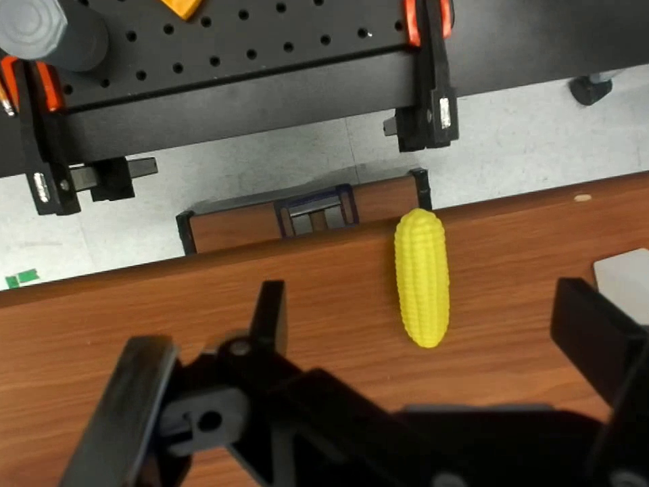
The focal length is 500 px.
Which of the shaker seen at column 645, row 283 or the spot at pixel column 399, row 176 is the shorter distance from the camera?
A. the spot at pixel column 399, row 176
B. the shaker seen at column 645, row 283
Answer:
B
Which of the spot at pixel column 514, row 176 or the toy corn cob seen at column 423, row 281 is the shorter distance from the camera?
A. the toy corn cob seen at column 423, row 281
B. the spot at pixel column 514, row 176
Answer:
A
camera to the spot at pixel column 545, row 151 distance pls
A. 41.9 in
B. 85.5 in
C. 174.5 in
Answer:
A
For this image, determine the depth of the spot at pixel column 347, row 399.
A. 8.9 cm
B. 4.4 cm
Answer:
A
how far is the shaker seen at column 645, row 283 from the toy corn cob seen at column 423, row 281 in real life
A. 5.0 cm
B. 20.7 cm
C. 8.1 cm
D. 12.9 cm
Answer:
D
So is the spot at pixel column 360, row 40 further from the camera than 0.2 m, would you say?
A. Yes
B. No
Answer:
A
